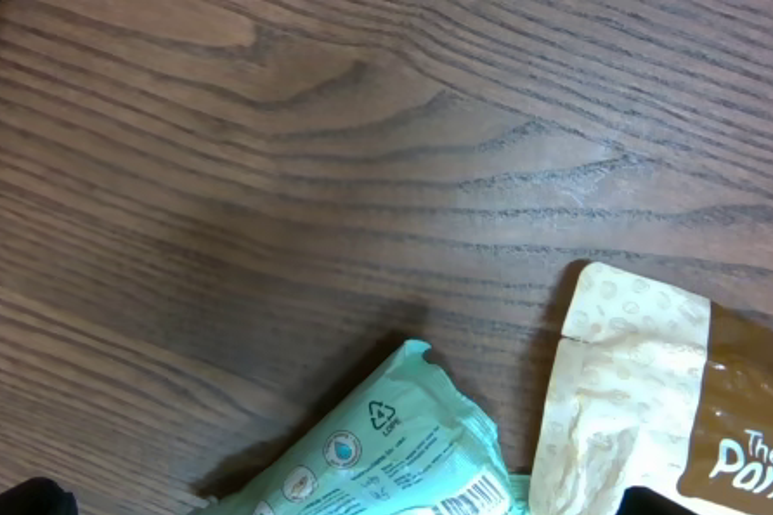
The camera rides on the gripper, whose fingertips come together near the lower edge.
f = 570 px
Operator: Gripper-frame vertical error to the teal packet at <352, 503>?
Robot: down by 7.3 cm
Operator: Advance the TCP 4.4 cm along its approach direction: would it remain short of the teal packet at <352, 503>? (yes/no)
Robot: yes
